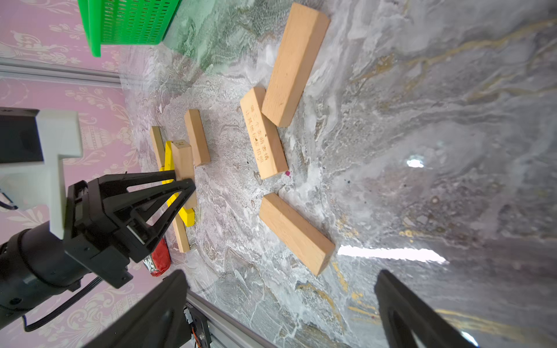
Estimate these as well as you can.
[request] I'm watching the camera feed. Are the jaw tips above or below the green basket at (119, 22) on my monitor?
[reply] below
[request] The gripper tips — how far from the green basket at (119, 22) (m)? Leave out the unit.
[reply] 0.357
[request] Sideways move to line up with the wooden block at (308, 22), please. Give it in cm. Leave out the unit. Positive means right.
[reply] 1.8
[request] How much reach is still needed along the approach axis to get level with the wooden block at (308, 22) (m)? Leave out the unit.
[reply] 0.087
